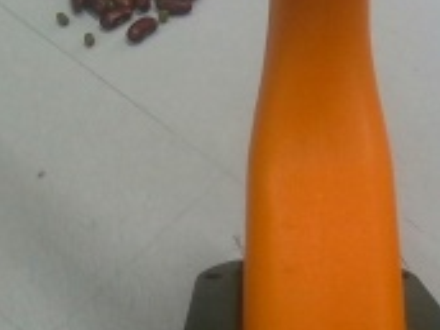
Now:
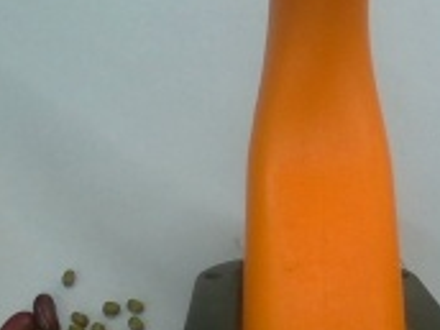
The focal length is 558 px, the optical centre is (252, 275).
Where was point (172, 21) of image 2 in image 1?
out of view
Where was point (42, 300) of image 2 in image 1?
out of view
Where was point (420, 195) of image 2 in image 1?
out of view
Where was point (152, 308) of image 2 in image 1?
out of view
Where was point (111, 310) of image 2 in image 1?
out of view
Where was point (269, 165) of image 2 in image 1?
moved
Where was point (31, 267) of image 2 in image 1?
out of view
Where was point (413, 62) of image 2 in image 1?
out of view
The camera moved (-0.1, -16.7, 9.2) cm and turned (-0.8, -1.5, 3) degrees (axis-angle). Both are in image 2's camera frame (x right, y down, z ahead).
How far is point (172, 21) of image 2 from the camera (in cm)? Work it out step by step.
Same point in image 1: out of view, so can't triangulate
Estimated depth ≈ 22.2 cm
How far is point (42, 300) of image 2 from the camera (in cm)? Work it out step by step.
Same point in image 1: out of view, so can't triangulate
Estimated depth ≈ 16.7 cm
